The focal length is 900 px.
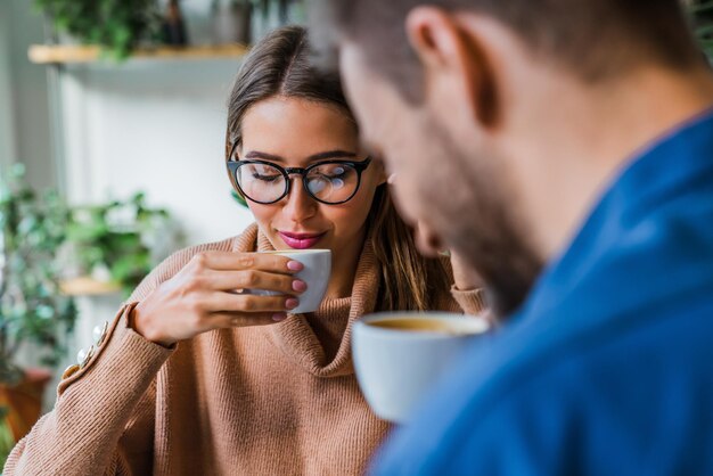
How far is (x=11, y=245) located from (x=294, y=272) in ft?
7.77

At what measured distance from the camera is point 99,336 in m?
1.33

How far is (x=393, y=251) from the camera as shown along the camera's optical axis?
149cm

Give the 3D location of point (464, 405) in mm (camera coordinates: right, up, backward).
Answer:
(53, -83, -441)

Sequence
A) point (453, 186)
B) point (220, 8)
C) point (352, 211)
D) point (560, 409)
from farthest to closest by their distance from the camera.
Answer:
point (220, 8) → point (352, 211) → point (453, 186) → point (560, 409)

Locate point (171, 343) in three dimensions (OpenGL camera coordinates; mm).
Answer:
(-261, -149, -1266)

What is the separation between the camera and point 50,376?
10.7 ft

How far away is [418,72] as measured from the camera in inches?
22.0

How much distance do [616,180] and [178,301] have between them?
2.75 ft

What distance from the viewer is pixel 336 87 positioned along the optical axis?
1.36m

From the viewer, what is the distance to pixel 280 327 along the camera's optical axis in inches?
56.1

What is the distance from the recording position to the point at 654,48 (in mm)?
514

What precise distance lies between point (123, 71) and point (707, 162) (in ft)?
11.6

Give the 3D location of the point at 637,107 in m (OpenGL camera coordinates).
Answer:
(0.16, 0.07, -0.50)

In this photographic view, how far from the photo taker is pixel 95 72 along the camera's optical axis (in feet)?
12.4

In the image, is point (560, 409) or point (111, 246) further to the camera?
point (111, 246)

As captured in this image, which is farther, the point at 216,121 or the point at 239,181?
the point at 216,121

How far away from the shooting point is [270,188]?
1.33 meters

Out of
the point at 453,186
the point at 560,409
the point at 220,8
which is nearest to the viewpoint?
the point at 560,409

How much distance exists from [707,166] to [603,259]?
8 centimetres

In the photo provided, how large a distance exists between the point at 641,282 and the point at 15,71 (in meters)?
3.74

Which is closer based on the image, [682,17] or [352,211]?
[682,17]

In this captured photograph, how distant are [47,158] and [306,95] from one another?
2.77 m
